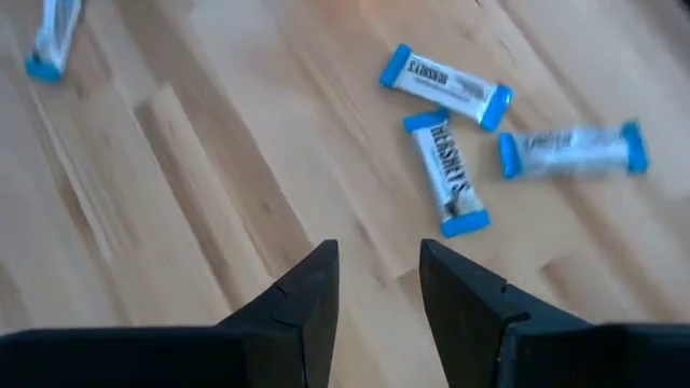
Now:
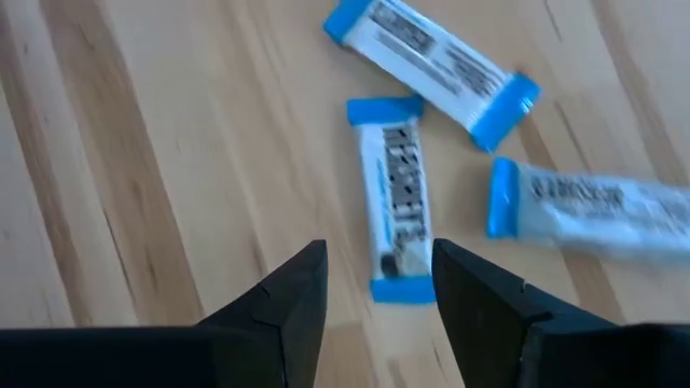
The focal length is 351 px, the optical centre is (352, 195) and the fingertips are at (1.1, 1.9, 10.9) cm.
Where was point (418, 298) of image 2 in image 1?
[474, 225]
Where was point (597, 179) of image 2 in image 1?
[557, 132]
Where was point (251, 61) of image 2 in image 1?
[334, 109]
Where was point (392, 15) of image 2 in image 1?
[420, 66]
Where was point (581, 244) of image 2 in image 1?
[558, 168]
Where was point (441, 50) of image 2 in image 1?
[453, 80]
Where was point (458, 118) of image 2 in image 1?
[471, 115]
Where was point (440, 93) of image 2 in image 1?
[458, 103]
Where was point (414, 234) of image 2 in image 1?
[461, 186]
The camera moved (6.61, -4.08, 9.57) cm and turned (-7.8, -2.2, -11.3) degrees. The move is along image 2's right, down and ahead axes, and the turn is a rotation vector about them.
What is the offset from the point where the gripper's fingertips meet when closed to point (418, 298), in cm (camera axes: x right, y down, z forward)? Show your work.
In image 1: (474, 225)
Lens distortion: small
Without the rotation = (474, 225) rotated by (7.8, 2.2, 11.3) degrees = (485, 202)
Shift in y = 202 - 298 = -96 px
Pixels from centre = 202 - 195 = 7 px
Depth = (focal length · move down - pixels from centre · move ahead) / shift = (351 · (-4.08) - 7 · 9.57) / (-96) = (-1432.08 - 66.99) / (-96) = -1499.07 / (-96) = 15.6 cm
Right of the camera = (x - centre x) · depth / focal length = (418 - 352) · 15.6 / 351 = 2.9 cm
Down from the camera = (y - centre y) · depth / focal length = (298 - 195) · 15.6 / 351 = 4.6 cm
Offset = (right, down, depth) - fingertips = (2.9, 4.6, 15.6) - (1.1, 1.9, 10.9) = (1.8, 2.7, 4.7) cm
Would the fingertips close on that exact spot? no
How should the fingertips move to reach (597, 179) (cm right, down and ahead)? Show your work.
In image 1: (557, 132)
Lens distortion: small
Without the rotation = (557, 132) rotated by (7.8, 2.2, 11.3) degrees = (595, 125)
Shift in y = 125 - 179 = -54 px
Pixels from centre = 125 - 195 = -70 px
Depth = (focal length · move down - pixels from centre · move ahead) / shift = (351 · (-4.08) - (-70) · 9.57) / (-54) = (-1432.08 - (-669.9)) / (-54) = -762.18 / (-54) = 14.1 cm
Right of the camera ≈ 10.0 cm
Down from the camera ≈ -0.6 cm
Offset = (right, down, depth) - fingertips = (10.0, -0.6, 14.1) - (1.1, 1.9, 10.9) = (8.9, -2.5, 3.2) cm
Would the fingertips close on that exact spot? no
